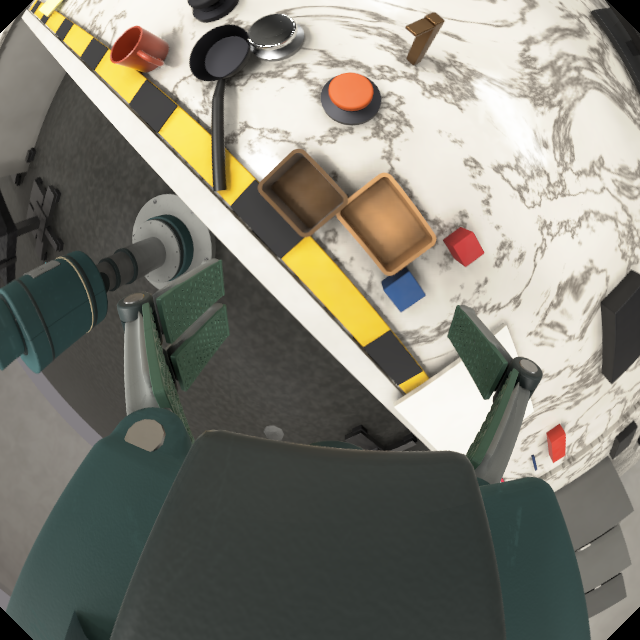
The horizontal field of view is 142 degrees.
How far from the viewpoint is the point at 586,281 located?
345 mm

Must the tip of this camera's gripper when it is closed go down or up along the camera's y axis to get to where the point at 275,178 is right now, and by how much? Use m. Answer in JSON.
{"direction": "up", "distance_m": 0.200}

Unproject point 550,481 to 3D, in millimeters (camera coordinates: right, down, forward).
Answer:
(1110, 778, 712)

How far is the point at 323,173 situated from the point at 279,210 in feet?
0.26

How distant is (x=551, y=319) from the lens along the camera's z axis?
40.1 centimetres

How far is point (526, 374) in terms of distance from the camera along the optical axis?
0.10 metres

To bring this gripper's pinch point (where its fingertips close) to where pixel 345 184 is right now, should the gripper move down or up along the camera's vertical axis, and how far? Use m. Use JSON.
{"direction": "up", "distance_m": 0.196}

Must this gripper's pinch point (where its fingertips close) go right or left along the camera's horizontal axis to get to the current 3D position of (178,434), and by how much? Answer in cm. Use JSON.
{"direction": "left", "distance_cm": 4.4}

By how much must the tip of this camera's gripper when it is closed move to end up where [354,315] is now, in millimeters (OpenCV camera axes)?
(45, 0, 258)

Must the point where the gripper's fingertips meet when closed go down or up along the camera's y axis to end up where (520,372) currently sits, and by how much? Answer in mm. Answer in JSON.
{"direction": "down", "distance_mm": 33}

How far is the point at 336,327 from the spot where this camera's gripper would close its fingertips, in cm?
28.4

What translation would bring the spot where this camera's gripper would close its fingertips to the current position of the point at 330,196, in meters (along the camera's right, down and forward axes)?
(0.003, -0.179, 0.184)

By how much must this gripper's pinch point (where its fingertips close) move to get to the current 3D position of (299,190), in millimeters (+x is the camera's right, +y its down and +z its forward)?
(-44, -190, 184)

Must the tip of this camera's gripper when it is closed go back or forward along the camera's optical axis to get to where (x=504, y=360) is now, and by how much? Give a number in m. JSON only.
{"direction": "back", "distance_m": 0.069}

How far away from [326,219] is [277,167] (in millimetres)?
100

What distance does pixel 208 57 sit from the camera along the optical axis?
0.791 feet

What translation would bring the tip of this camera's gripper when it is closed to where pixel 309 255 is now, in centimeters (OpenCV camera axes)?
(-2.9, -9.3, 21.7)

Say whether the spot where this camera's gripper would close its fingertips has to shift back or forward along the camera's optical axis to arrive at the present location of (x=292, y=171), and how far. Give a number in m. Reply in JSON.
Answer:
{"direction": "forward", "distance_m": 0.170}

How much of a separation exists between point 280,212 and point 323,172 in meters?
0.08

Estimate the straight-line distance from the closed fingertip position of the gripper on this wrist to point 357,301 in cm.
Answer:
25.1
